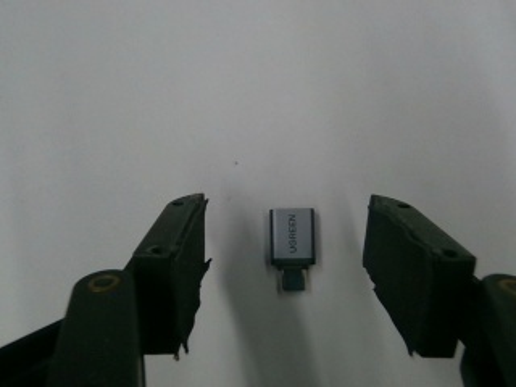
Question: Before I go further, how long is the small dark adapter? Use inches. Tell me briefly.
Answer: About 1.0 inches, I think.

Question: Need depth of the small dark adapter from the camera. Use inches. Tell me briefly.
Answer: Roughly 4.5 inches from the viewpoint.

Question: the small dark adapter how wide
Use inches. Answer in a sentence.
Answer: I'd say 0.5 inches.

